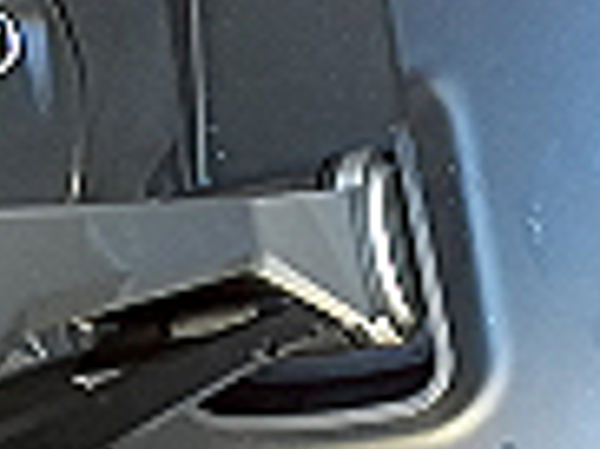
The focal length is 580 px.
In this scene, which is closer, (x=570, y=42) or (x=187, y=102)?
(x=570, y=42)

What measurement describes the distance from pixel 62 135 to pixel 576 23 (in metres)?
0.434

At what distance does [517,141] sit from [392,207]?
0.321 ft

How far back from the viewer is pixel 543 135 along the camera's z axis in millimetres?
350

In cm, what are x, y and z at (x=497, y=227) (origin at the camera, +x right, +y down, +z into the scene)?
(13.3, 0.2, 37.2)

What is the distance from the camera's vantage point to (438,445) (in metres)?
0.375

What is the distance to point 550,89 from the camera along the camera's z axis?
13.77 inches

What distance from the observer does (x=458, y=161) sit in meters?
0.376

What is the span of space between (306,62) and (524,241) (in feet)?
0.690

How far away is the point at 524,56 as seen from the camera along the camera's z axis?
35.9 cm

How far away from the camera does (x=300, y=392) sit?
0.413 metres

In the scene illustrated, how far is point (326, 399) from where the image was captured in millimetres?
398

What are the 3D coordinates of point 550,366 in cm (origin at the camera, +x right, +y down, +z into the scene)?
(16.0, 9.0, 34.6)

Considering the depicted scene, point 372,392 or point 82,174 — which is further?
point 82,174

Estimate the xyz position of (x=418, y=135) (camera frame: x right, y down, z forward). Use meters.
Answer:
(0.082, -0.061, 0.390)

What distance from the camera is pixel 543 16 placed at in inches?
13.94

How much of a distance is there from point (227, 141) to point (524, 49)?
0.237 m

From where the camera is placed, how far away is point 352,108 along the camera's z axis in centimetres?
42.5

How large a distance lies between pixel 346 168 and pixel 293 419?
7.22 inches

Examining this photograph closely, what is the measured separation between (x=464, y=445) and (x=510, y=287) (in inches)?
4.32
